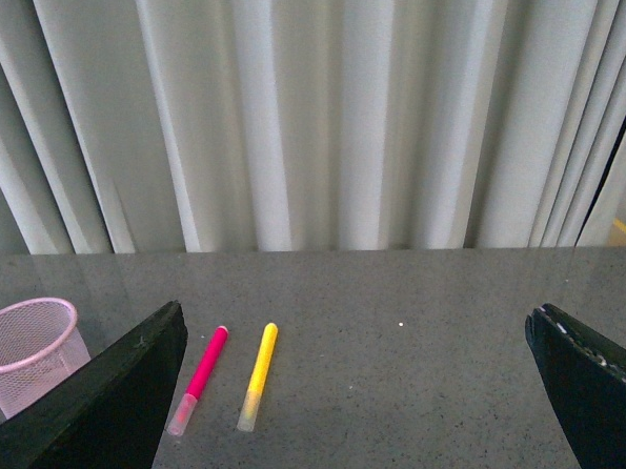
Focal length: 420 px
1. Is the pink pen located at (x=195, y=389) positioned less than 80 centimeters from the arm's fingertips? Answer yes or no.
Yes.
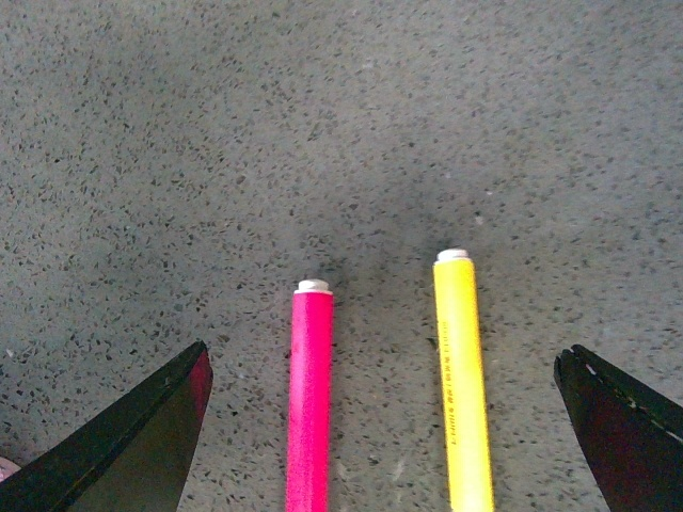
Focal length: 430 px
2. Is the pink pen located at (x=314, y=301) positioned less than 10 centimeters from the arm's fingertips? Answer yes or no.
Yes.
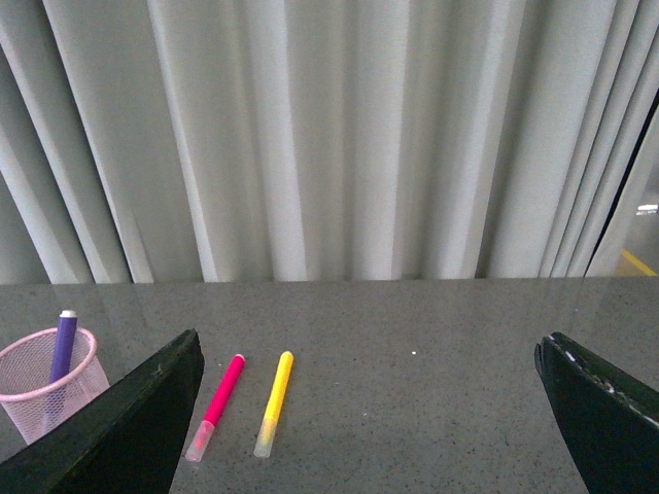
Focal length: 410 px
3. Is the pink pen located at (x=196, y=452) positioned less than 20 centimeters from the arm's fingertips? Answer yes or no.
No.
